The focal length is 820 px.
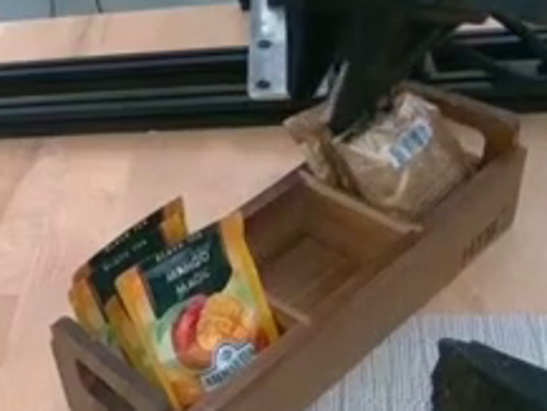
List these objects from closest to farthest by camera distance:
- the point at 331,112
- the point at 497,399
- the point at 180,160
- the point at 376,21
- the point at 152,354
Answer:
the point at 497,399
the point at 152,354
the point at 376,21
the point at 331,112
the point at 180,160

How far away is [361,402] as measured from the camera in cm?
37.7

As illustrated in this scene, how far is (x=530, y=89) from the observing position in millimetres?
535

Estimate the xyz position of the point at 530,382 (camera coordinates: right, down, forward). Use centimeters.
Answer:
(2.7, 1.9, 9.8)

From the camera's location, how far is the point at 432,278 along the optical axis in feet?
1.360

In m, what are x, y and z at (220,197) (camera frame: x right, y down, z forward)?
(-0.033, -0.004, 0.492)

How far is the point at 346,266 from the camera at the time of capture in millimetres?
435

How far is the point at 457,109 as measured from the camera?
0.429 m

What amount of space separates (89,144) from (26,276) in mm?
128

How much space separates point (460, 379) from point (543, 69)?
0.467 metres

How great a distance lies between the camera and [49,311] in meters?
0.421

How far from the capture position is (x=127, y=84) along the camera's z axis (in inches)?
22.75

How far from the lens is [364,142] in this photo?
400 millimetres

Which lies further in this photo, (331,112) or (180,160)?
(180,160)

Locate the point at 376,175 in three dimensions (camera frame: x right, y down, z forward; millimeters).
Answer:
(44, -14, 398)

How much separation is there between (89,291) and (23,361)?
0.307ft

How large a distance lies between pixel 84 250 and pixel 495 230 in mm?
216

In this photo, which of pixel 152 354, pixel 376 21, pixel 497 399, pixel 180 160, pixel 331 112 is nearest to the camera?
pixel 497 399

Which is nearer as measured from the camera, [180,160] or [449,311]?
[449,311]

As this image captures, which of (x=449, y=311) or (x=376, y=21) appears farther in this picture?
(x=449, y=311)

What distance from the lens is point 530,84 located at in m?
0.534

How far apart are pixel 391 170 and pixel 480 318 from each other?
0.276 feet

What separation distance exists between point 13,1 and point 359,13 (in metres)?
2.566
